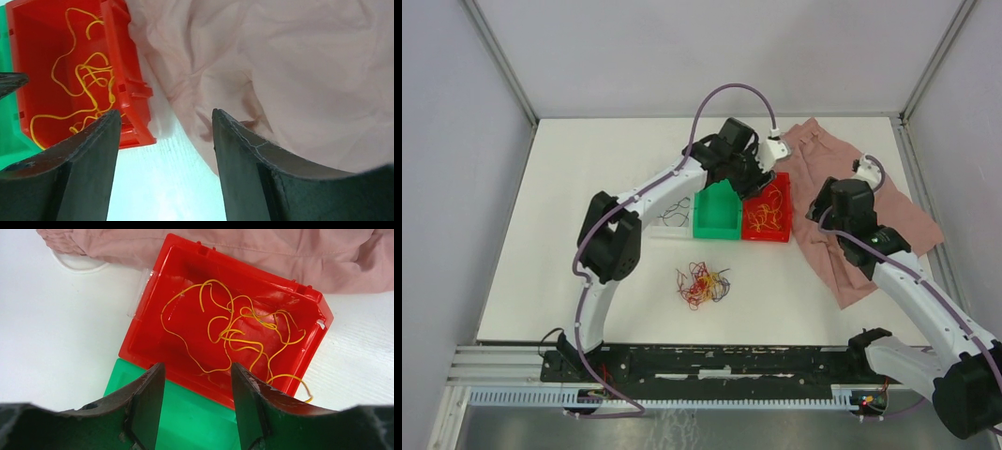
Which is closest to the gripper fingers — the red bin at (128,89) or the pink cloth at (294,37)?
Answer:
The red bin.
